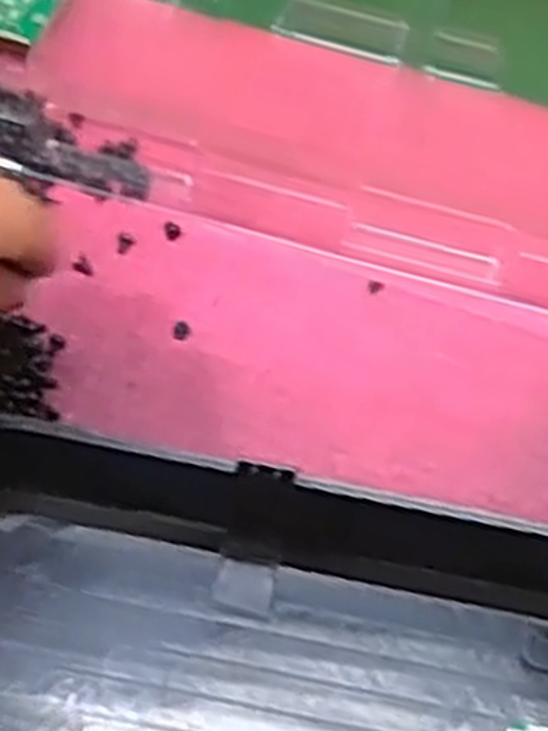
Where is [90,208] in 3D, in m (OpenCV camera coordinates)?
(-0.058, -0.050, 0.368)

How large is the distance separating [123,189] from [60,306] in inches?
1.87

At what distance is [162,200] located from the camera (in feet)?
1.216

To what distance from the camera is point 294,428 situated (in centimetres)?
33.9

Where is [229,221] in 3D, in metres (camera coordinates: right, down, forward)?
(-0.014, -0.046, 0.368)

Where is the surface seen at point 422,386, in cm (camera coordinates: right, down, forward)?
(4.4, 0.6, 34.9)

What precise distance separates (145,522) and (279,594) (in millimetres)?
41

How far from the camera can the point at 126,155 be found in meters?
0.379

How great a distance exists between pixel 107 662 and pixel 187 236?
5.27 inches

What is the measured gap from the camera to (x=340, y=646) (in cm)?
30.7

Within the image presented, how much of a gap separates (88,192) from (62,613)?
0.137m

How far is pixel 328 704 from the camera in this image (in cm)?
30.1

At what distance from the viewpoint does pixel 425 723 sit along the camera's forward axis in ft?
0.987

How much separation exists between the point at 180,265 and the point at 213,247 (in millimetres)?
12

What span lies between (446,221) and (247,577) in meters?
0.133

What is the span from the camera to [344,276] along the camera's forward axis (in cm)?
36.3

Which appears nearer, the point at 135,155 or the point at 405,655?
the point at 405,655

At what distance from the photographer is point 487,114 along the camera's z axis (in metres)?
0.395

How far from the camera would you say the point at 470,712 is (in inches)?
11.91
